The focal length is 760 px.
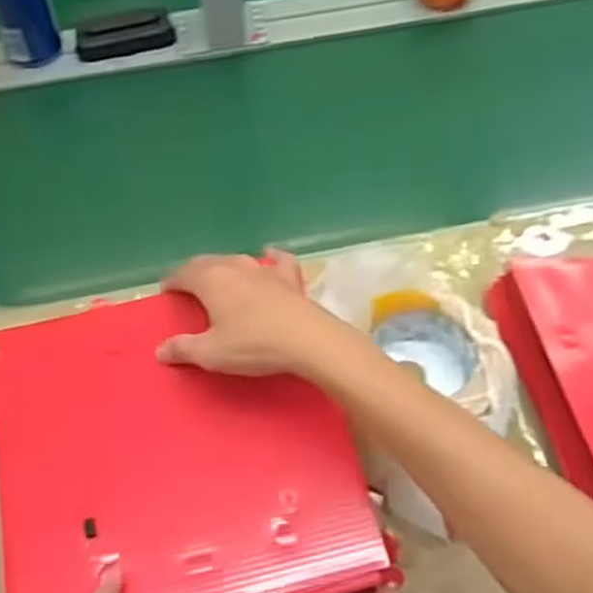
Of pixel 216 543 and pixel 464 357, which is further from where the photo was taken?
pixel 464 357

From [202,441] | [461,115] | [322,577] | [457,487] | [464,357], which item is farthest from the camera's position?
[461,115]

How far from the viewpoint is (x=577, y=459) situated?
0.508m

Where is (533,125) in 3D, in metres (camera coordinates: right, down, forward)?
(0.345, -0.247, 1.133)

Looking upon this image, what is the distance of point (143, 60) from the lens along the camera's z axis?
0.847 metres

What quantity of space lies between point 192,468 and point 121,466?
0.158ft

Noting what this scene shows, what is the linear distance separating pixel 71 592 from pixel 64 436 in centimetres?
10.5

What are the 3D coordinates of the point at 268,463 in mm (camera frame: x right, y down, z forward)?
(-18, 108, 480)

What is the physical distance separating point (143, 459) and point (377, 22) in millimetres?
608

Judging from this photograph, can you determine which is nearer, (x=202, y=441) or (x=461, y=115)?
(x=202, y=441)

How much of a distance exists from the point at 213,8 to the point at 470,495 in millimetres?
629

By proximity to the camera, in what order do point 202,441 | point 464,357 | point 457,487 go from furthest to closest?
1. point 464,357
2. point 202,441
3. point 457,487

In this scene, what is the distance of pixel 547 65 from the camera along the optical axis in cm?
108.5

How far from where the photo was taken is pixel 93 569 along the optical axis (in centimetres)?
45.1

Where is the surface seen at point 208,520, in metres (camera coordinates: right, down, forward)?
(-0.056, 0.142, 0.467)

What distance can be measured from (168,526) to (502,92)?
2.881 feet

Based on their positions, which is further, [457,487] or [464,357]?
[464,357]

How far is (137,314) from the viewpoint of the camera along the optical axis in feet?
1.748

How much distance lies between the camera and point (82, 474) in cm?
48.9

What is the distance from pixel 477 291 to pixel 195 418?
10.67 inches

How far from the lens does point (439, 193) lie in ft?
3.985

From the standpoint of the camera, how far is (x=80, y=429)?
503mm

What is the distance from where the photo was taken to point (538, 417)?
557 millimetres
